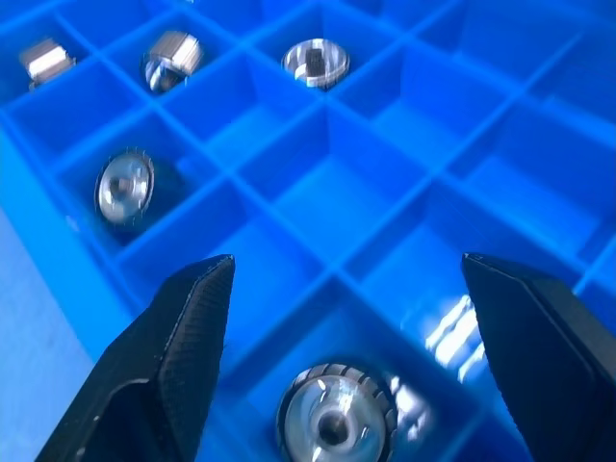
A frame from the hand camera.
depth of the flanged metal roller at column 337, row 423: 110 millimetres
less depth (pixel column 82, row 319 vs pixel column 211, row 306): pixel column 211, row 306
pixel column 343, row 73 range from camera: 183 millimetres
